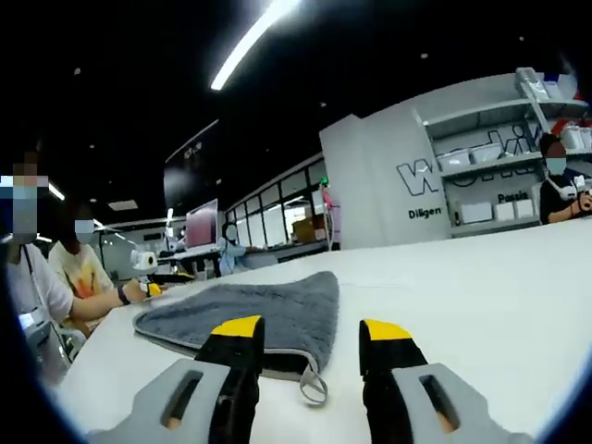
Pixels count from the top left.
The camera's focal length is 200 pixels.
Query: Is point (464, 157) nearer the camera than point (343, 232), or is it the reverse?
Result: point (464, 157)
Query: Need to know if point (356, 194) is further from the camera than point (300, 183).
Result: no
Query: How far is point (228, 72) from me, looking through this camera (metres)?
Result: 1.30
Query: Depth estimate for point (320, 140), please. (in metres)
Result: 2.99
Query: the depth at point (378, 145) (metres)?
Result: 2.50
Query: distance point (228, 72) and point (356, 194)
(in metres)
Result: 2.26
